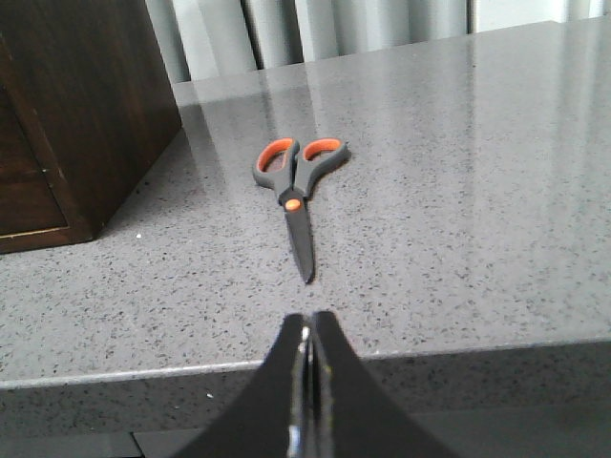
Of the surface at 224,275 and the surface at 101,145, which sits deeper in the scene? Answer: the surface at 101,145
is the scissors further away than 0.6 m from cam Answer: nope
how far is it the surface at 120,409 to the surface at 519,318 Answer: 0.186 m
